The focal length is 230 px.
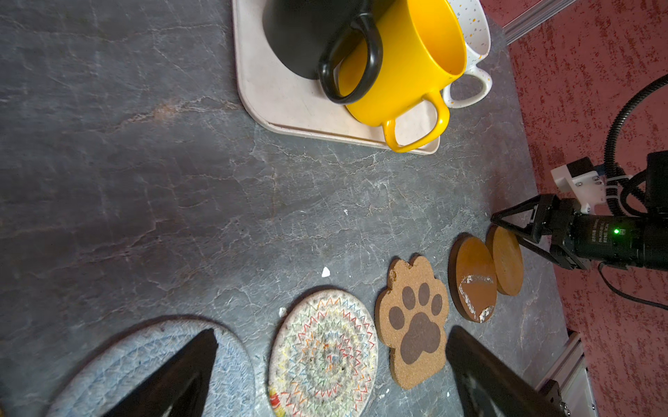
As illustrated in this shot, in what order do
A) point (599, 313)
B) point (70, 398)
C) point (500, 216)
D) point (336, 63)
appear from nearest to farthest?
point (70, 398) < point (336, 63) < point (500, 216) < point (599, 313)

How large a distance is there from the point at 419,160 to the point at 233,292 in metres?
0.269

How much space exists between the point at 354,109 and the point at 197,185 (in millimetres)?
161

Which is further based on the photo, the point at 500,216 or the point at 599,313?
the point at 599,313

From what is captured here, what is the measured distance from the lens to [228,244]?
0.571 feet

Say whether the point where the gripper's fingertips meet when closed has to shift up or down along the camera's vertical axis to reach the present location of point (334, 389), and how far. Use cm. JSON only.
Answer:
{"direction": "down", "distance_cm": 9.1}

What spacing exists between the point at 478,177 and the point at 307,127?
0.330 metres

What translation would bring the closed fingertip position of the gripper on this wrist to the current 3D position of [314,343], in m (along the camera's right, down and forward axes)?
(-0.013, 0.053, 0.097)

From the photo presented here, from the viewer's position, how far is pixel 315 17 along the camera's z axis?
0.177 metres

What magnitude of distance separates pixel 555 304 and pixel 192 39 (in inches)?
29.17

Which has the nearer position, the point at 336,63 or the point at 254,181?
the point at 254,181

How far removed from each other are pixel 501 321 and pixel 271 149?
420mm

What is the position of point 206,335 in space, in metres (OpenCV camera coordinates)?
(-0.047, 0.045, 0.088)

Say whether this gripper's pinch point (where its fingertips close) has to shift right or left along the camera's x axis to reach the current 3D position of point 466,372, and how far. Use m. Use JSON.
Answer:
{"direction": "right", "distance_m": 0.048}

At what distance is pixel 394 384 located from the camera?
23.7 centimetres

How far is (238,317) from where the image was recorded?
17.0 centimetres

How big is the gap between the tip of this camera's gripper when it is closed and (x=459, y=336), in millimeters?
49

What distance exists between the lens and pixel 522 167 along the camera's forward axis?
524 mm

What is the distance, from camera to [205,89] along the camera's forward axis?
183mm

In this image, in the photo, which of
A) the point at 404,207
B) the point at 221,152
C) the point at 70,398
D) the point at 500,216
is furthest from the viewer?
the point at 500,216

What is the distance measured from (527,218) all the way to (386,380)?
0.324 m

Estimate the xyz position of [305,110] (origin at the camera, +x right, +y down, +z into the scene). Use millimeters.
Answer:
(-25, -86, 226)

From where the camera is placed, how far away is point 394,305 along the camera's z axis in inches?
9.63

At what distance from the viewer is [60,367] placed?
121 mm

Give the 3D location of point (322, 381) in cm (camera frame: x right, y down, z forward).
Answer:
(-0.7, 13.2, 19.0)

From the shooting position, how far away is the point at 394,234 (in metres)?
0.271
